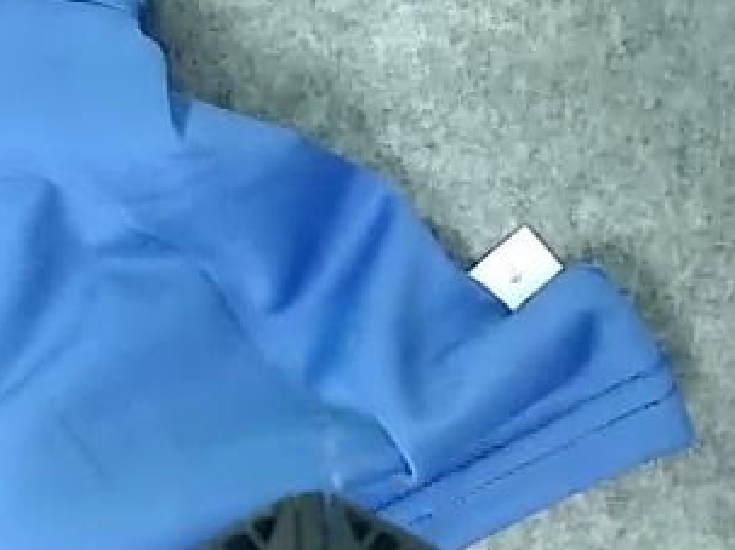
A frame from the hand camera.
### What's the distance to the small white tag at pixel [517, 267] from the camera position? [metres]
0.237

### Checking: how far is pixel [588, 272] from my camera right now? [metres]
0.226

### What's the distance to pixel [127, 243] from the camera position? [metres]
0.221

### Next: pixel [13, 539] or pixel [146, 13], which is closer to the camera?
pixel [13, 539]

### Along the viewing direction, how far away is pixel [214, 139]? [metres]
0.211

